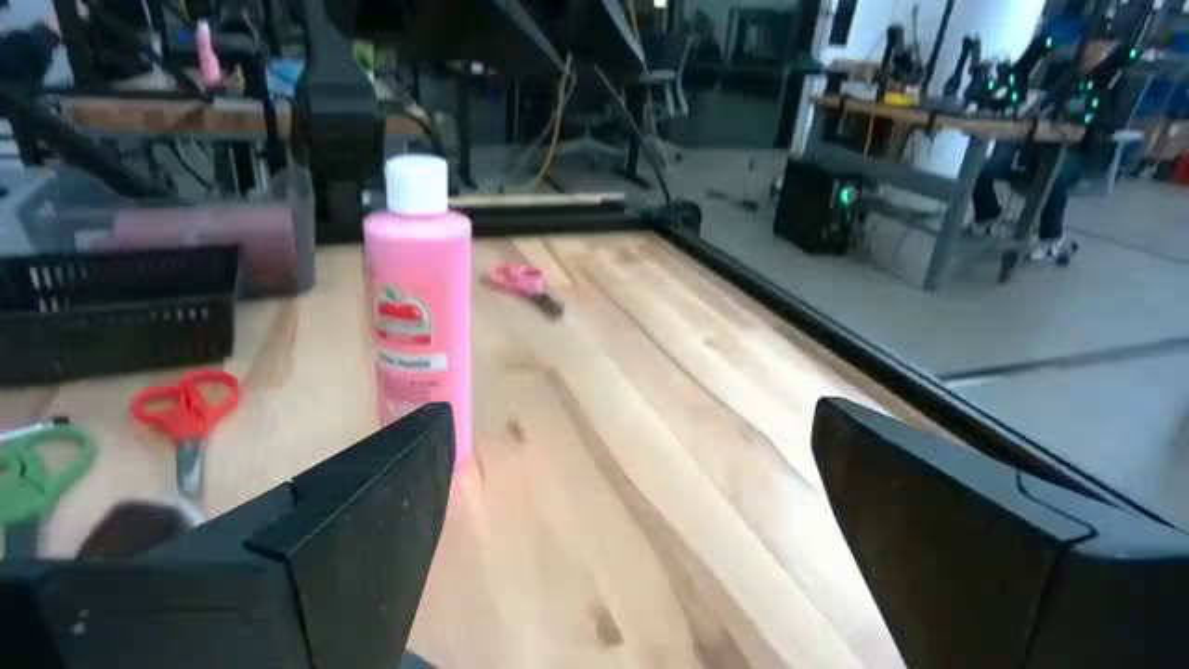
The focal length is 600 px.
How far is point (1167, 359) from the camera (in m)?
2.475
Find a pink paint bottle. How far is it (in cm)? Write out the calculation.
Location: (415, 233)
Edge pixels: (372, 312), (471, 308)
Size in pixels = √((471 − 372)² + (312 − 308)²) = 99 px
True size ≈ 4.5 cm
Depth = focal length × true size / size in pixels = 600 × 4.5 / 99 = 27.3 cm
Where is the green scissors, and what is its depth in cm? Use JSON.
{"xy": [34, 485], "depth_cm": 28.8}
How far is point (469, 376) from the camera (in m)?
0.312
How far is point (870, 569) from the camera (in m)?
0.089
